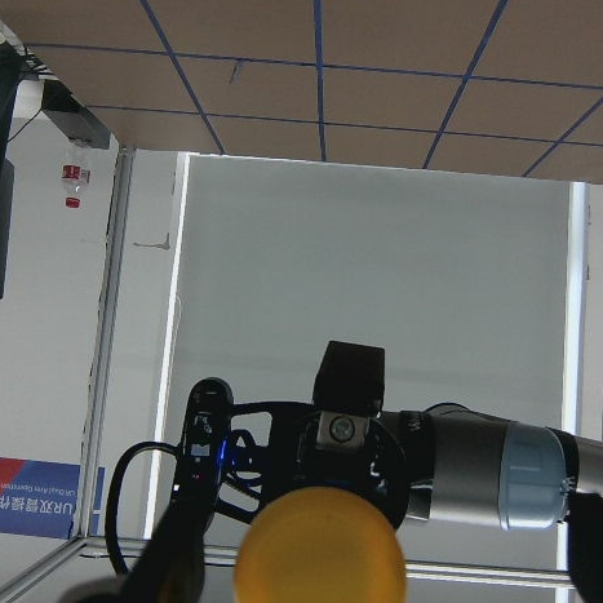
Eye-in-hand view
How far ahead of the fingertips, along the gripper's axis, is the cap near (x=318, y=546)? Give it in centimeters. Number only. 10.0
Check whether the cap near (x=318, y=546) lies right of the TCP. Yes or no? no
